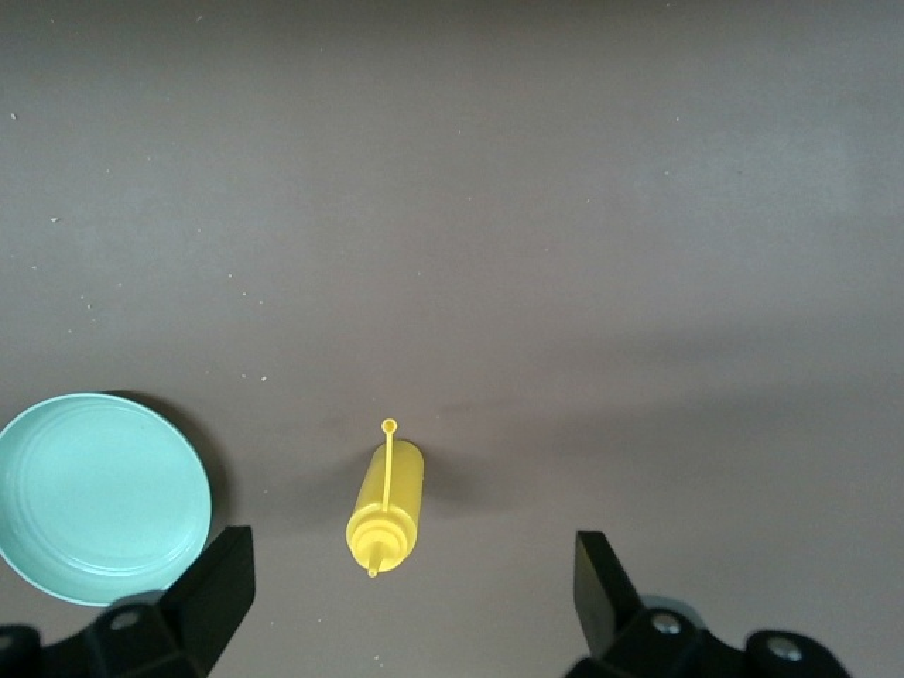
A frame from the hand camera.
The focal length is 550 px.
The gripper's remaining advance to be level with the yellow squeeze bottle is 18.1 cm.
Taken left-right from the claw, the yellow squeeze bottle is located 3.5 cm to the left.
